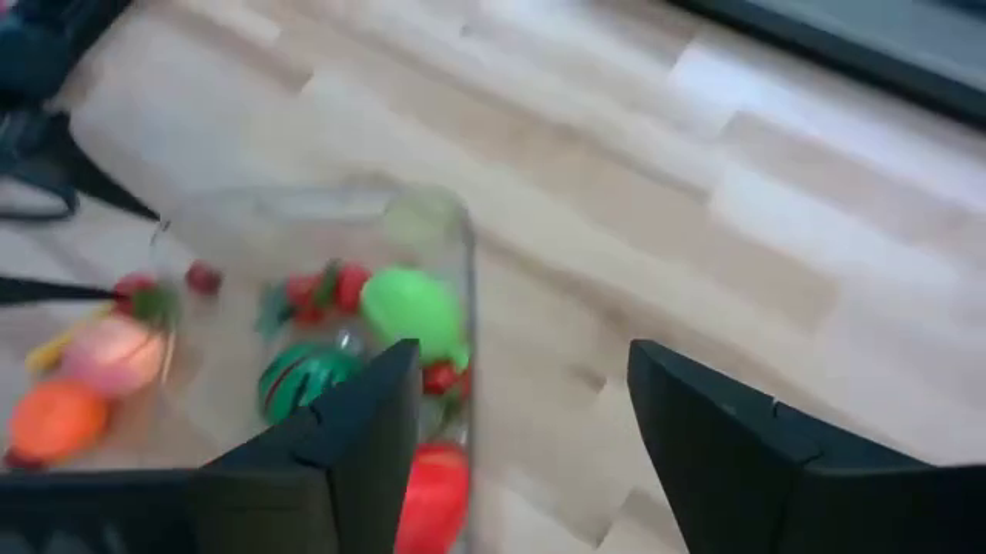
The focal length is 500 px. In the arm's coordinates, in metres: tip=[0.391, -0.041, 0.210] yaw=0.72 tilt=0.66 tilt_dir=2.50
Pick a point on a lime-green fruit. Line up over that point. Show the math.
Lime-green fruit: pixel (409, 302)
Going straight down, the gripper lands at: (563, 397)
Gap right in the image ~ -0.088 m
Gap up in the image ~ 0.053 m
Image right, in the arm's axes = (cos(yaw), sin(yaw)) = (cos(0.72), sin(0.72)) = (0.752, 0.659)
Image up, in the arm's axes = (-sin(yaw), cos(yaw)) = (-0.659, 0.752)
Move = gap right * image right + gap up * image up = -0.088 * (0.752, 0.659) + 0.053 * (-0.659, 0.752) = (-0.101, -0.018) m
Goal = tip + move = (0.391, -0.041) + (-0.101, -0.018) = (0.290, -0.059) m
Length of the move = sqrt((-0.101)**2 + (-0.018)**2) = 0.103 m
Lined up before the move (within 0.02 m)? 0.103 >= 0.02, so no
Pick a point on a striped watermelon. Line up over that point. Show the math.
Striped watermelon: pixel (313, 367)
Going straight down, the gripper lands at: (563, 397)
Gap right in the image ~ -0.137 m
Gap up in the image ~ 0.015 m
Image right, in the arm's axes = (cos(yaw), sin(yaw)) = (cos(0.72), sin(0.72)) = (0.752, 0.659)
Image up, in the arm's axes = (-sin(yaw), cos(yaw)) = (-0.659, 0.752)
Move = gap right * image right + gap up * image up = -0.137 * (0.752, 0.659) + 0.015 * (-0.659, 0.752) = (-0.113, -0.079) m
Goal = tip + move = (0.391, -0.041) + (-0.113, -0.079) = (0.278, -0.120) m
Length of the move = sqrt((-0.113)**2 + (-0.079)**2) = 0.138 m
Lined up before the move (within 0.02 m)? 0.138 >= 0.02, so no
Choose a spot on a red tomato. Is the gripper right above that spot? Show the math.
Red tomato: pixel (355, 276)
Going straight down, the gripper lands at: (563, 397)
Gap right in the image ~ -0.130 m
Gap up in the image ~ 0.075 m
Image right, in the arm's axes = (cos(yaw), sin(yaw)) = (cos(0.72), sin(0.72)) = (0.752, 0.659)
Image up, in the arm's axes = (-sin(yaw), cos(yaw)) = (-0.659, 0.752)
Move = gap right * image right + gap up * image up = -0.130 * (0.752, 0.659) + 0.075 * (-0.659, 0.752) = (-0.147, -0.029) m
Goal = tip + move = (0.391, -0.041) + (-0.147, -0.029) = (0.244, -0.070) m
Length of the move = sqrt((-0.147)**2 + (-0.029)**2) = 0.150 m
Lined up (within 0.02 m)? 0.150 >= 0.02, so no
